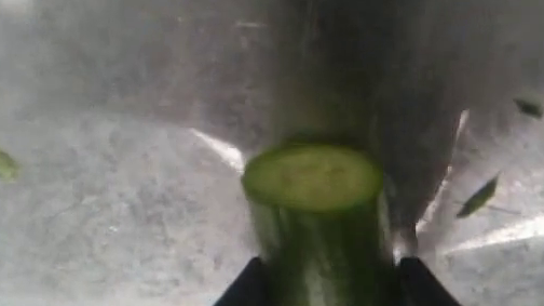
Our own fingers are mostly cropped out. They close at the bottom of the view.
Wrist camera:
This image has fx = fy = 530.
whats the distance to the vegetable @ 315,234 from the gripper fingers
32 mm
